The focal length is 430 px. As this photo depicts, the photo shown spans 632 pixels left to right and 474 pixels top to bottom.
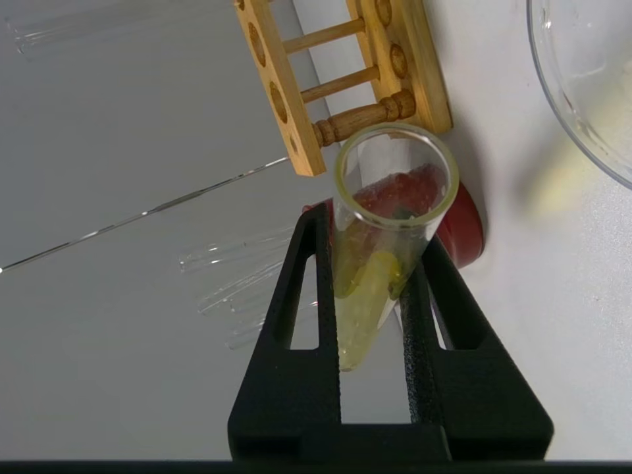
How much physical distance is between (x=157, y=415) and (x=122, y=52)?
36.6cm

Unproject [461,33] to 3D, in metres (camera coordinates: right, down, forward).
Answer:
(0.070, -0.098, 0.201)

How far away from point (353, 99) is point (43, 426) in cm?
44.1

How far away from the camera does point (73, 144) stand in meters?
0.386

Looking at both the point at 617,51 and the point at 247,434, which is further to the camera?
the point at 617,51

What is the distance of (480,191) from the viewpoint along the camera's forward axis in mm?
238

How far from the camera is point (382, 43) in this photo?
0.247 meters

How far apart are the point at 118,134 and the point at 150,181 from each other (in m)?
0.050

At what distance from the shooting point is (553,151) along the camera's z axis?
17.6 cm

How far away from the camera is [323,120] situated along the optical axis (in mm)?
230

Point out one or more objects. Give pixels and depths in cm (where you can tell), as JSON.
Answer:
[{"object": "container", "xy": [631, 118], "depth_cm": 13.8}, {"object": "yellow tube", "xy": [368, 284]}]

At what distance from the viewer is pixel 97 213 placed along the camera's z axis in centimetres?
40.3

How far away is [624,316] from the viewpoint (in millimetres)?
175

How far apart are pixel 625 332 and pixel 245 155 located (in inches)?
13.54

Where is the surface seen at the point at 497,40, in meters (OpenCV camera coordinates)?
(0.079, -0.085, 0.181)

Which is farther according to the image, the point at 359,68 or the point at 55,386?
the point at 55,386

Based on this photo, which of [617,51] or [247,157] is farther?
[247,157]

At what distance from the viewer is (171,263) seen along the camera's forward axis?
0.430m
